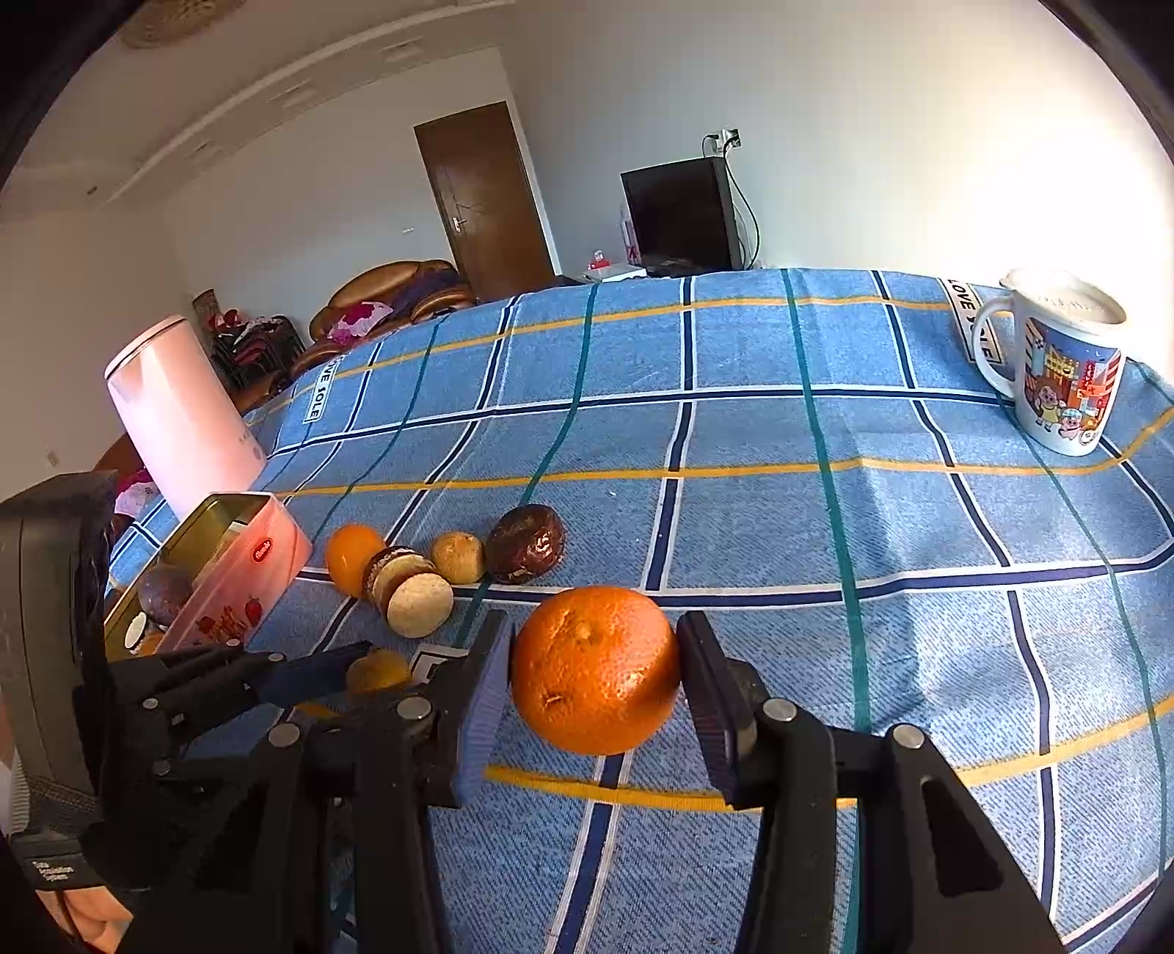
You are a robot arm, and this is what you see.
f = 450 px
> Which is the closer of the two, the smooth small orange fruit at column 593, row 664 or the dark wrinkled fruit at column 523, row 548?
smooth small orange fruit
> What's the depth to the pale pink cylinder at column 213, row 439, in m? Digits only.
0.344
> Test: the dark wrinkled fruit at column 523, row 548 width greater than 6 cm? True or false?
False.
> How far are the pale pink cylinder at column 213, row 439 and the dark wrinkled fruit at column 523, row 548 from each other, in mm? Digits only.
410
